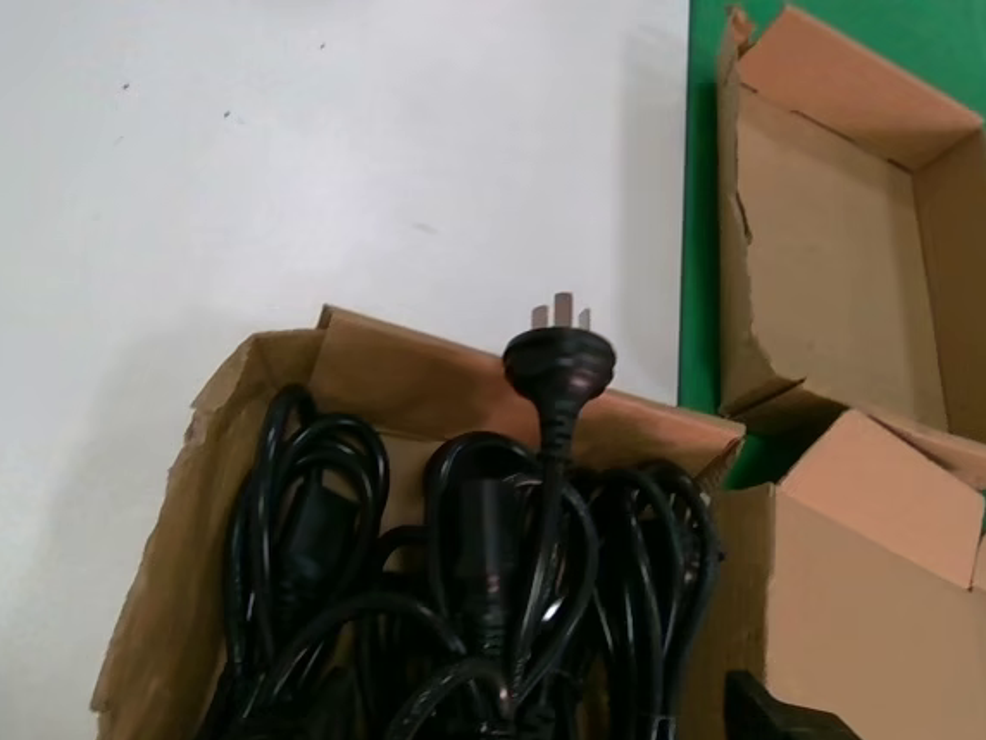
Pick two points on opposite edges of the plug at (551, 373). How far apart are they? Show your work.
Physical span ≈ 3.2 cm
Edges: (506, 348), (595, 397)
Apparent span = √((595 - 506)² + (397 - 348)²) = 102 px
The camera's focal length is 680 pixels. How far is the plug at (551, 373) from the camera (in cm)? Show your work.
Distance = focal length × physical span / apparent span = 680 × 3.2 / 102 = 21.3 cm
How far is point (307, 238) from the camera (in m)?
0.287
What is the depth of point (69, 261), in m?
0.247
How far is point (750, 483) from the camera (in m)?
0.335
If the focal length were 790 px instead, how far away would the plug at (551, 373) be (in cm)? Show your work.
Distance = focal length × physical span / apparent span = 790 × 3.2 / 102 = 24.8 cm
